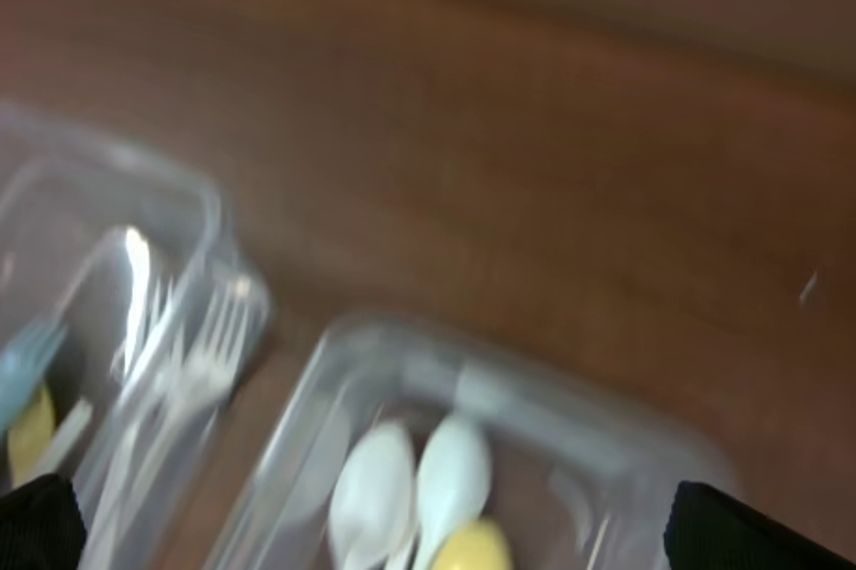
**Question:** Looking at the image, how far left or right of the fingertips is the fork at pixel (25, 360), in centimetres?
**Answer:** Left by 17.3cm.

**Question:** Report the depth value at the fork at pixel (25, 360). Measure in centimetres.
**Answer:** ~29.8cm.

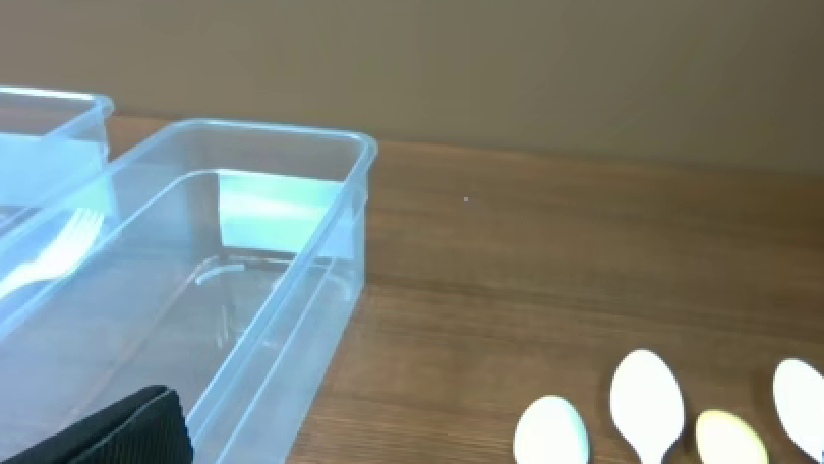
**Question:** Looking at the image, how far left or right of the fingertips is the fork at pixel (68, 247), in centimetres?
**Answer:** Left by 22.5cm.

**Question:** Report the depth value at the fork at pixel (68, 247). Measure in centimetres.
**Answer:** ~33.4cm.

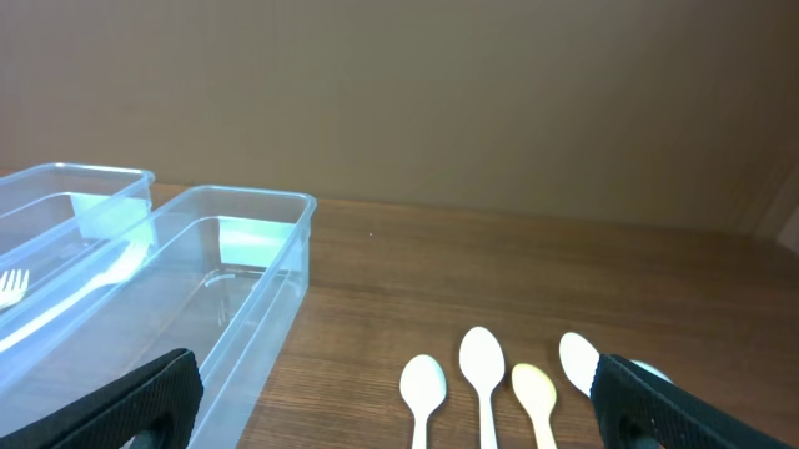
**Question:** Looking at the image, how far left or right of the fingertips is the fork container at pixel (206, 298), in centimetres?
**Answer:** Left by 18.9cm.

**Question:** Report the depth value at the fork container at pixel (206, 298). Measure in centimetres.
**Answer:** ~39.8cm.

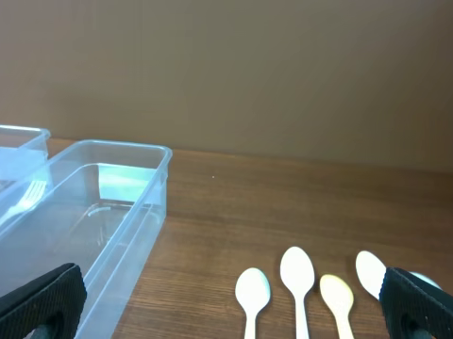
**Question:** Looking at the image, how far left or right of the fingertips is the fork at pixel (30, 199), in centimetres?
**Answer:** Left by 22.5cm.

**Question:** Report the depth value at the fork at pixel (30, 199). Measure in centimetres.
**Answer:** ~33.7cm.

